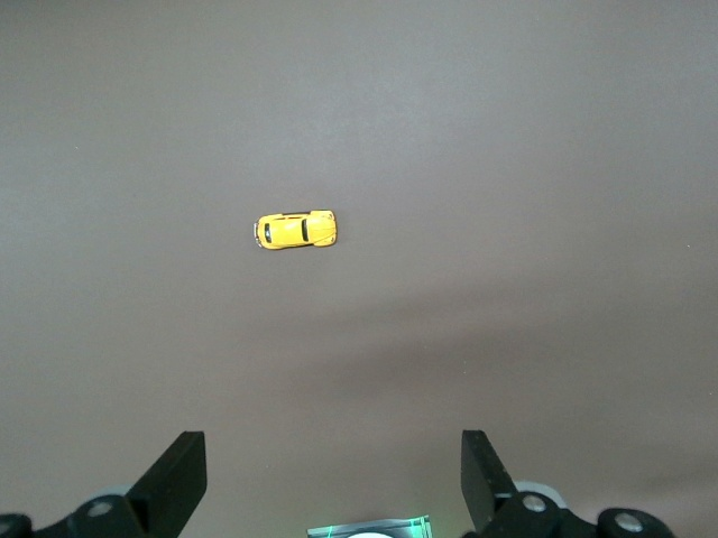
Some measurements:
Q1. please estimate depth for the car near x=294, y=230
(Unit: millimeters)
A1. 564

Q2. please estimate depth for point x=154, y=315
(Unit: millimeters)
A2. 630

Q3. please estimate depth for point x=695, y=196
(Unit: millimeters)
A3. 568

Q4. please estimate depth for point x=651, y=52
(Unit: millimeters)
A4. 538

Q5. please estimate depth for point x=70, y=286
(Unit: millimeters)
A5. 627

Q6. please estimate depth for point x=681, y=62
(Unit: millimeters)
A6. 539

